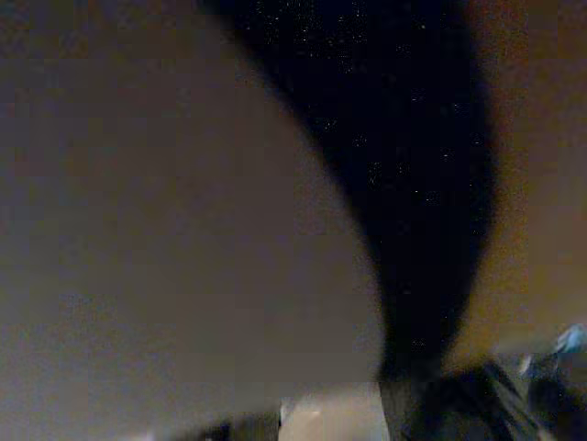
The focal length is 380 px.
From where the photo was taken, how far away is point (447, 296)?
77 mm

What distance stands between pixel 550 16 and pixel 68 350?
0.095 metres

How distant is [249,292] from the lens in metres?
0.065

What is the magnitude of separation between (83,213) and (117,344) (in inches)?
1.09

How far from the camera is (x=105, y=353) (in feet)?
0.228

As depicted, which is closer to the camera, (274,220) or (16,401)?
(274,220)

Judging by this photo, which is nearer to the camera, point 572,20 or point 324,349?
point 572,20

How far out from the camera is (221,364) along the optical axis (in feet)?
0.229

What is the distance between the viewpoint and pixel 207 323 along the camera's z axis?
6.5 centimetres

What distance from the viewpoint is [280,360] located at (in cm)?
7.3

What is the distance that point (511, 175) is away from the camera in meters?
0.072

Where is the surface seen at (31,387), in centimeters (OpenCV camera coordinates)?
(-5.3, 3.3, 7.4)

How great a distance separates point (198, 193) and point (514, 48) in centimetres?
5.9

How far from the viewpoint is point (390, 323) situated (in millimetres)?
77

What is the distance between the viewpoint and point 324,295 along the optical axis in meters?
0.069

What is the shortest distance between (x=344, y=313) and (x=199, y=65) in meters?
0.052

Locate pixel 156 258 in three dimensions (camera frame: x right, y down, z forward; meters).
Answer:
(-0.023, 0.006, 0.060)

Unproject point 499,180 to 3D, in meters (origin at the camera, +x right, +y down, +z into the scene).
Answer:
(0.033, -0.007, 0.062)

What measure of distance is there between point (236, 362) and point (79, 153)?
0.147 feet

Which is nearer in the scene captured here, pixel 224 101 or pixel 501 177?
pixel 224 101
